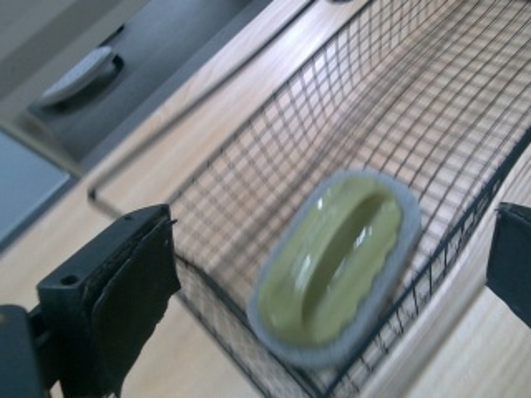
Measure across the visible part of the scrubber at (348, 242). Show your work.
Physical span ≈ 13.5 cm
Endpoints: (280, 358), (388, 175)
Span in pixels = √((388 - 280)² + (358 - 175)²) = 212 px
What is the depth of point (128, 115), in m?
1.439
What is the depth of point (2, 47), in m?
1.001
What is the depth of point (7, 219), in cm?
118.4
